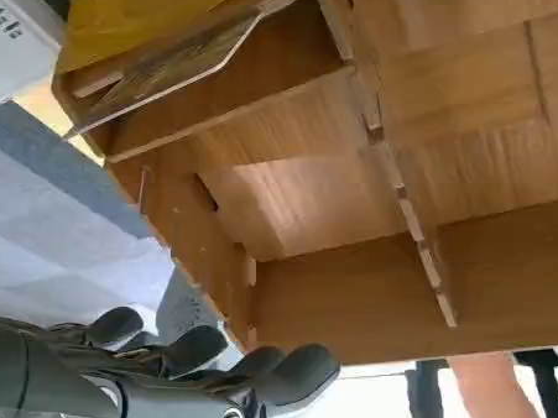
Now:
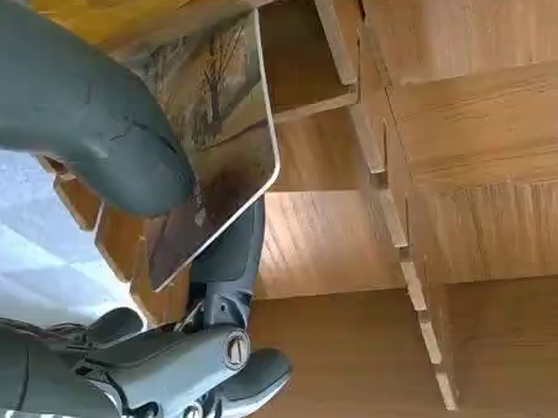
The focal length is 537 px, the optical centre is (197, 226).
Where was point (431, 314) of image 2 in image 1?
[428, 245]
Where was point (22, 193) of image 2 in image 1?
[21, 204]
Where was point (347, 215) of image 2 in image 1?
[349, 176]
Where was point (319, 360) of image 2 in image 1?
[336, 303]
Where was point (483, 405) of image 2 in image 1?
[477, 319]
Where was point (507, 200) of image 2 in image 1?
[481, 147]
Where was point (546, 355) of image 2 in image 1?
[525, 272]
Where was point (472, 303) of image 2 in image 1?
[461, 239]
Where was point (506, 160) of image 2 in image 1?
[476, 111]
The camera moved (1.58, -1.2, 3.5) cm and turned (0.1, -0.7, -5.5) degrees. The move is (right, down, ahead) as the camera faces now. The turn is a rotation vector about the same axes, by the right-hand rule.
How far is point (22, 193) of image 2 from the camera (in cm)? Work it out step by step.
Same point in image 1: (21, 204)
Lens distortion: small
Corrected for the turn = (21, 204) rotated by (-0.1, 0.7, 5.5) degrees = (31, 189)
Parallax in x = 31 - 22 = 9 px, too small to triangulate
Depth by eye: about 189.0 cm
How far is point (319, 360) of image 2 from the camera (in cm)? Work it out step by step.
Same point in image 1: (336, 303)
Lens distortion: small
Corrected for the turn = (336, 303) rotated by (-0.1, 0.7, 5.5) degrees = (335, 318)
Parallax in y = 318 - 360 = -42 px
Pixels from centre = 318 - 226 = 92 px
Depth = (focal length * move down - pixels from centre * move ahead) / parallax = (537 * (-1.2) - 92 * 3.5) / (-42) = (-644.4 - 322) / (-42) = -966.4 / (-42) = 23.0 cm
